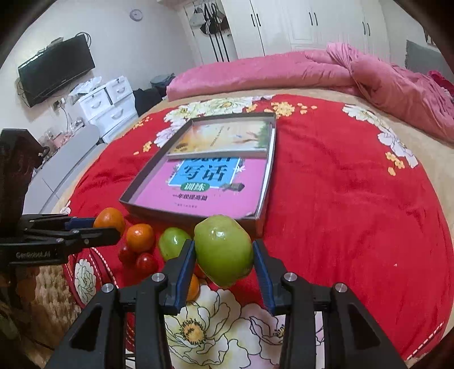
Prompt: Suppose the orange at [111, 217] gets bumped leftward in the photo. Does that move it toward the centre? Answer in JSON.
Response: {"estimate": "no"}

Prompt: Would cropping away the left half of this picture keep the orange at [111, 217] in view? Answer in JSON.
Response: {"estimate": "no"}

